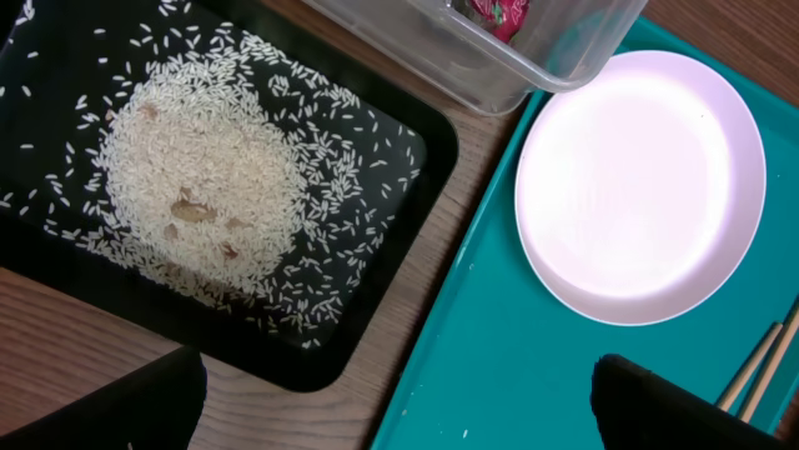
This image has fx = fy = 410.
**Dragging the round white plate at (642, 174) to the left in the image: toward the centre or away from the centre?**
toward the centre

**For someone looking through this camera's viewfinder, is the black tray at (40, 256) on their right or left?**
left

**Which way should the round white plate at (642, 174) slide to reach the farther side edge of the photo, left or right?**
left

